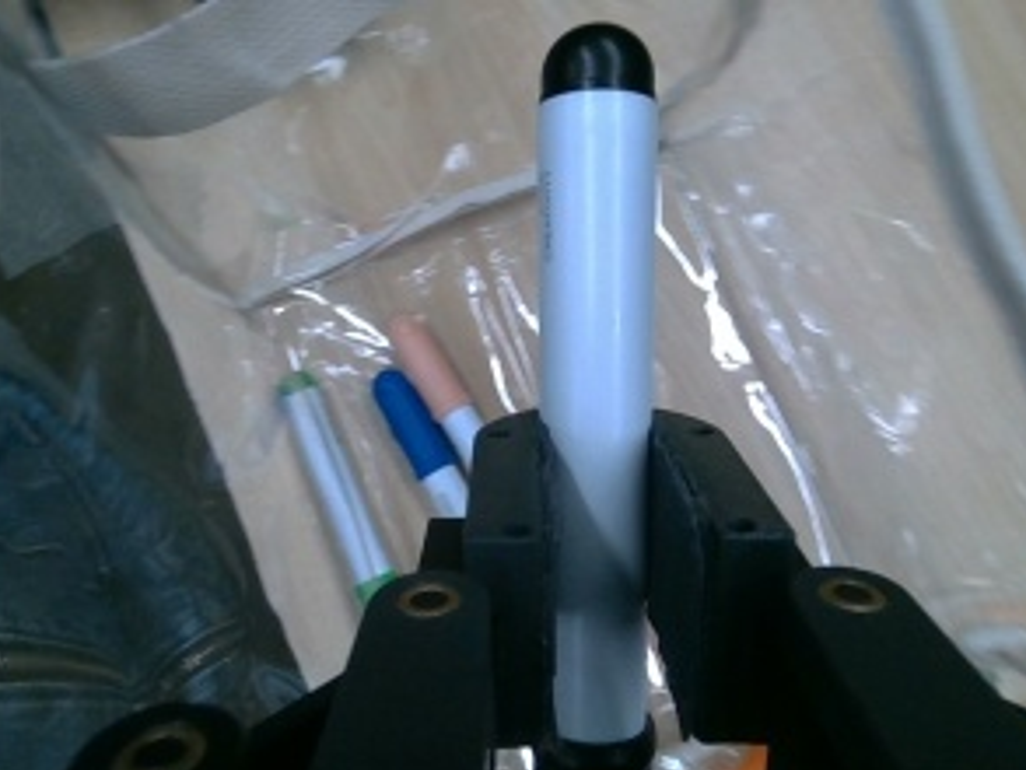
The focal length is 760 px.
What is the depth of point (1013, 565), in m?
0.31
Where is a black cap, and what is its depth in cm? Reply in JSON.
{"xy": [597, 61], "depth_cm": 9.4}
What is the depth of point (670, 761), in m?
0.29
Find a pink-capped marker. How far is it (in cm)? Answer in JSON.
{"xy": [421, 358], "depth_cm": 31.4}
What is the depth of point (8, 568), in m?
0.27
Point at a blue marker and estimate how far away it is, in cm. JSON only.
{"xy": [421, 442], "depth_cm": 30.0}
